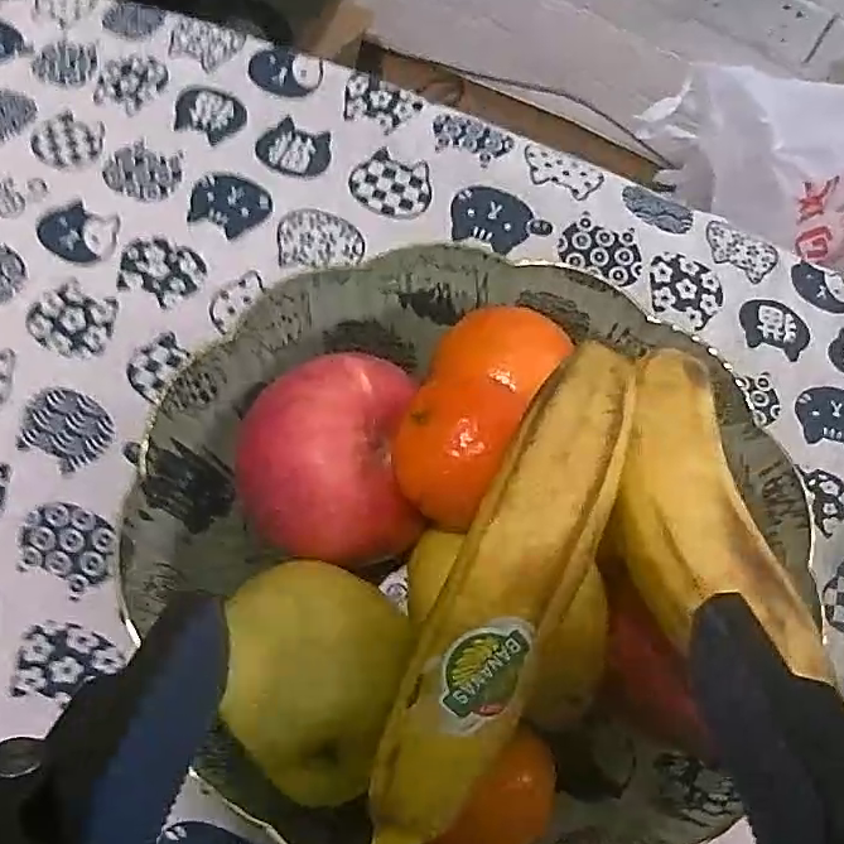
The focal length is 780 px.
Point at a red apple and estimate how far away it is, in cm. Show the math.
Position in the image: (326, 459)
Opposite edges: (235, 467), (392, 460)
Size in pixels = sqrt((392 - 235)^2 + (467 - 460)^2) = 157 px
True size: about 5.1 cm
Distance = focal length * true size / size in pixels = 780 * 5.1 / 157 = 25.3 cm
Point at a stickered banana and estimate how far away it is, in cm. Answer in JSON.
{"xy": [510, 593], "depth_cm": 19.2}
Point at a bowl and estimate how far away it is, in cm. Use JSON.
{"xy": [196, 415], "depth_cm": 25.9}
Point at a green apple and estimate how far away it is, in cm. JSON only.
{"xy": [308, 681], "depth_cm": 19.6}
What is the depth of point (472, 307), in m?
0.32
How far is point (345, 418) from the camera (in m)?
0.24
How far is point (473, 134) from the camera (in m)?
0.38
